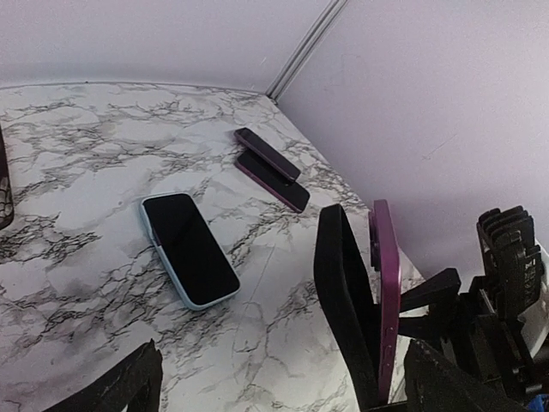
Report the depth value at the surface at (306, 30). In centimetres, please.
about 69.5 centimetres
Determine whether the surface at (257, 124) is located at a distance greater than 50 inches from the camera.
no
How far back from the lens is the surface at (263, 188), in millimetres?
about 492 millimetres
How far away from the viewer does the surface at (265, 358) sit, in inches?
about 11.6 inches
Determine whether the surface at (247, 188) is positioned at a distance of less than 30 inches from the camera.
yes
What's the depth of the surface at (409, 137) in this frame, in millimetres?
about 642 millimetres
